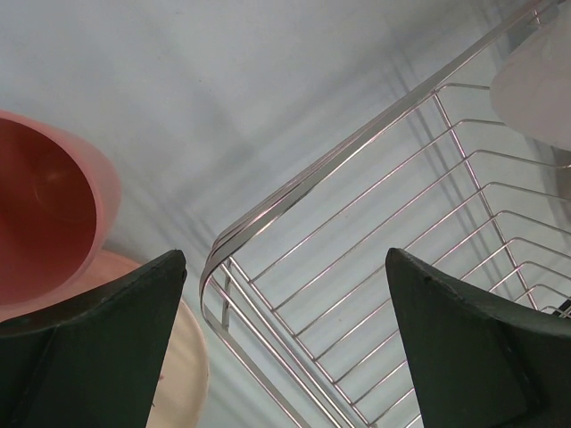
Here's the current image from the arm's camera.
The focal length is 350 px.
Input: The spot at (109, 376) is how far from the camera?
Output: 3.4 in
Input: Distance from camera to the spot at (439, 390): does it exceed 2 in?
Output: yes
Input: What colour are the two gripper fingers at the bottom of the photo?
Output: The gripper fingers are black.
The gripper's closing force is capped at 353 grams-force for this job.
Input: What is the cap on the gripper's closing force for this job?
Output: The closing force is capped at 353 grams-force.
Input: distance from camera to the pink tumbler at (45, 214)?
Output: 8.8 in
Input: Relative to the camera, is the spot at (20, 326) nearer than the spot at (528, 175)?
Output: yes
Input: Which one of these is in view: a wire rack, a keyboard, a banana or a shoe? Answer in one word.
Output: Rack
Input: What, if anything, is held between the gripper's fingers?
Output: The gripper isn't holding anything between its fingers.
